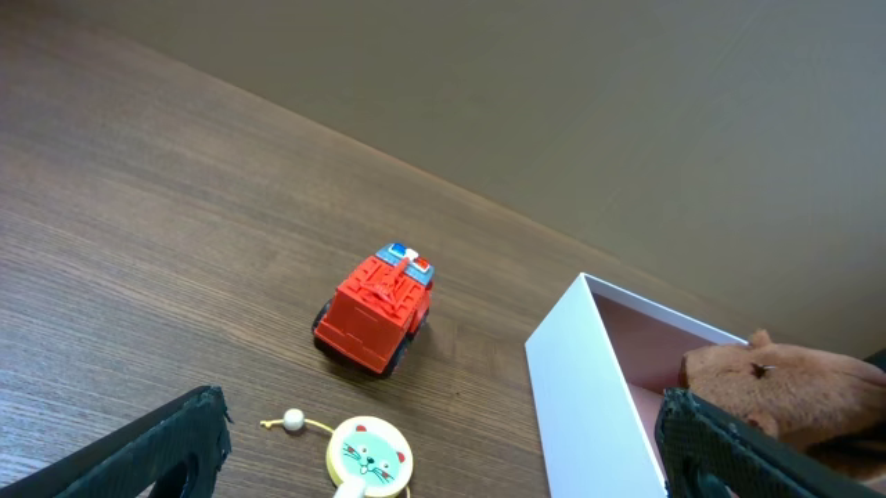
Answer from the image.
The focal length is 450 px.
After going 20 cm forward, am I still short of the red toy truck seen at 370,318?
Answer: No
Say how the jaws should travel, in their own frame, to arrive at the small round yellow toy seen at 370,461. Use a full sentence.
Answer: From the current fingertip position, the small round yellow toy seen at 370,461 is reached by moving 4.1 cm to the left, 14.6 cm down and 10.3 cm forward.
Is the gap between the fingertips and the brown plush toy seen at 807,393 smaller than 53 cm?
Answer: Yes
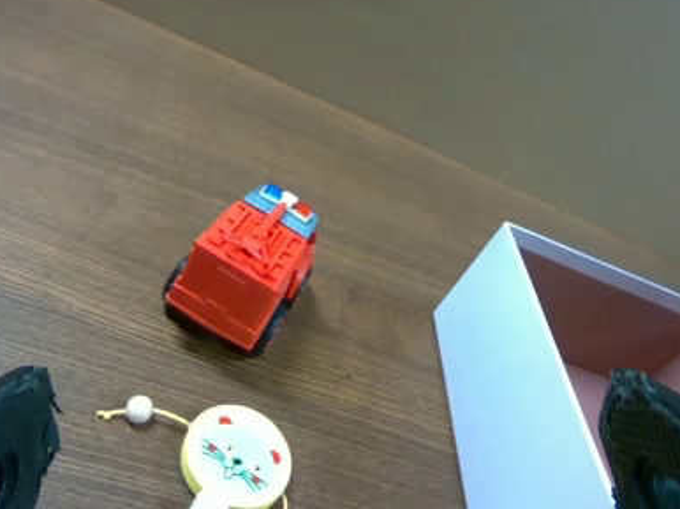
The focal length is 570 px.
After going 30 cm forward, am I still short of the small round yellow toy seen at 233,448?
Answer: No
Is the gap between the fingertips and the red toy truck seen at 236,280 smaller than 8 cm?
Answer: No
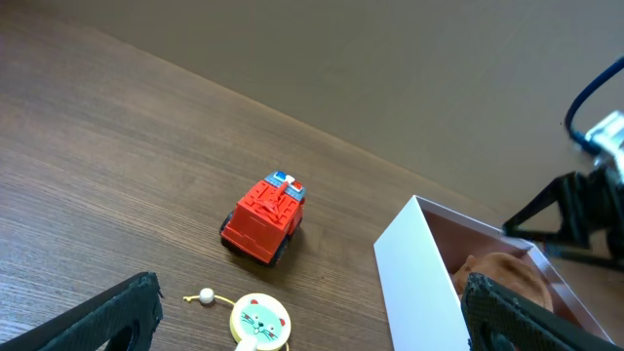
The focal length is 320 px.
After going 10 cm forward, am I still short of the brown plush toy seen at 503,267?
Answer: Yes
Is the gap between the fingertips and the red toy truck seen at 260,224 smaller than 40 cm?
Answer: Yes
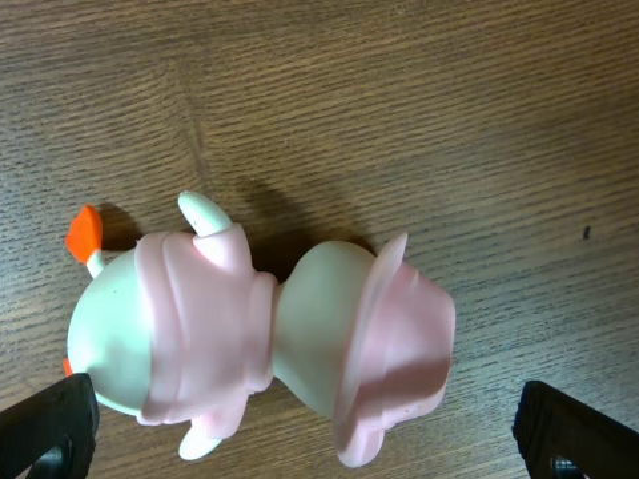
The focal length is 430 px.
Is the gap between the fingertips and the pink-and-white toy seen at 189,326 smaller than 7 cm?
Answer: Yes
